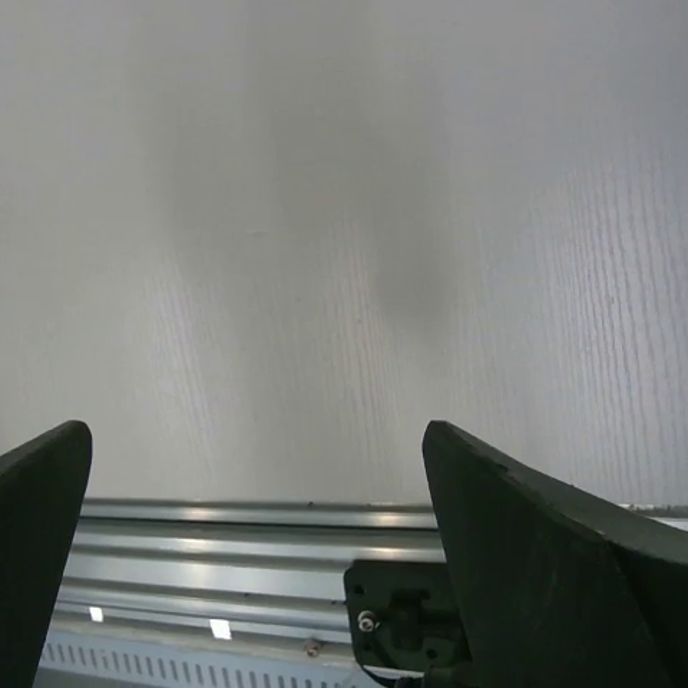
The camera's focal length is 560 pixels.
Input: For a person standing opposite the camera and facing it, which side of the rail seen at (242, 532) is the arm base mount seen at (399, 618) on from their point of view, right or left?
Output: left
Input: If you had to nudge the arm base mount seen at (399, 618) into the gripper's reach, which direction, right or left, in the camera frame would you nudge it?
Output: left
